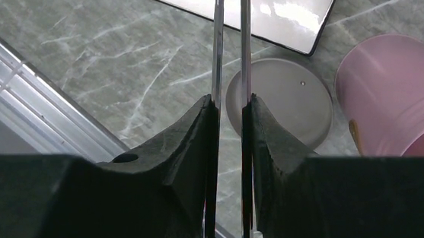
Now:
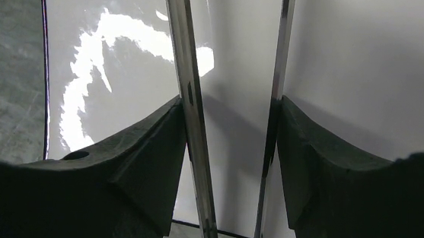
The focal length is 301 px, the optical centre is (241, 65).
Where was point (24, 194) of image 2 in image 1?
on the gripper
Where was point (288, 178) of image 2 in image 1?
on the gripper
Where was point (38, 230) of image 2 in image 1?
on the gripper
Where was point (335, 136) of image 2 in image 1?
on the gripper
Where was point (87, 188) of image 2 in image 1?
on the gripper
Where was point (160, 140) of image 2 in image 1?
on the gripper
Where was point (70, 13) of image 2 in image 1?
out of view
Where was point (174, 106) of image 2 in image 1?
on the gripper
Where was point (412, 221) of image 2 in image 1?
on the gripper
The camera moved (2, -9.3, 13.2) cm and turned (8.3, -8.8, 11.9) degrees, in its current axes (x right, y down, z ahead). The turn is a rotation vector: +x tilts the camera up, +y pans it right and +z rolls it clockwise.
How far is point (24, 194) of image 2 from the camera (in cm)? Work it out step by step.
In image 1: it moves with the camera, so can't triangulate
Depth by eye ≈ 4.4 cm
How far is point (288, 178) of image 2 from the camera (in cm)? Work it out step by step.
In image 1: it moves with the camera, so can't triangulate
Depth by eye ≈ 10.6 cm
